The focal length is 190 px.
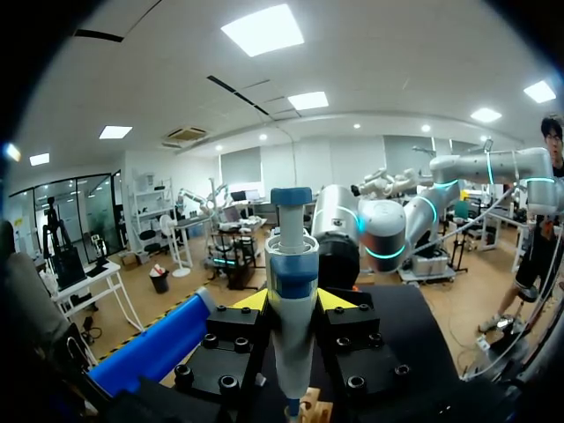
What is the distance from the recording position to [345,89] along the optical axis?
223.3 centimetres

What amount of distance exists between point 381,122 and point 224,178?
5.194 metres

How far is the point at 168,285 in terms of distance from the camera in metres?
2.188

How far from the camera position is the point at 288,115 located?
3306 millimetres

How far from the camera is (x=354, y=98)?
2519 mm

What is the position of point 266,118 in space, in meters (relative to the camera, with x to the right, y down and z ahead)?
(-0.494, -2.073, 3.380)

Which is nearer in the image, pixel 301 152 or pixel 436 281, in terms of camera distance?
pixel 436 281

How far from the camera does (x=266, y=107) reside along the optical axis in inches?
110.63

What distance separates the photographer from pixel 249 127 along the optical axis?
3715 mm

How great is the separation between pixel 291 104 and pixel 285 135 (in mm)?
1774

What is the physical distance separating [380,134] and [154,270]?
230.57 inches

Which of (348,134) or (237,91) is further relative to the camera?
(348,134)

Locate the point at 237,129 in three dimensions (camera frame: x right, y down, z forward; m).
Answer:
(-1.222, -2.074, 3.806)

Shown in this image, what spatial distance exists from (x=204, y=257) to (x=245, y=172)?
3446 mm

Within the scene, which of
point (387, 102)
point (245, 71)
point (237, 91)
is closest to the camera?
point (245, 71)

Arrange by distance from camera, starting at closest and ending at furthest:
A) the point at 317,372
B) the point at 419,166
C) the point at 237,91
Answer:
the point at 317,372 < the point at 237,91 < the point at 419,166

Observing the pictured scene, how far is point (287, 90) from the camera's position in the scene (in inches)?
89.10

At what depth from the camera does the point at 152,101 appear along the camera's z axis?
1633 millimetres

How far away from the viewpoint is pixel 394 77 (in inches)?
65.11

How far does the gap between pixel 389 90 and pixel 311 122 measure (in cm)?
193.9

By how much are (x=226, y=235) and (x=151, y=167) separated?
3683 millimetres

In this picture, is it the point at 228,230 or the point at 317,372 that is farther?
the point at 228,230

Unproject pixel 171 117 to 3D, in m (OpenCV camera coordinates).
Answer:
(-2.026, -1.747, 2.337)
